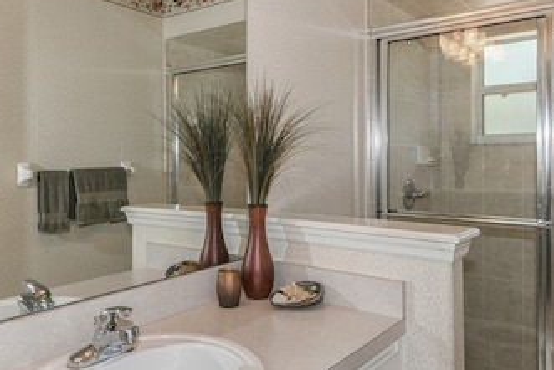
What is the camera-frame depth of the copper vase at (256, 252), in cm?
142.6
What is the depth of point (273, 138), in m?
1.46
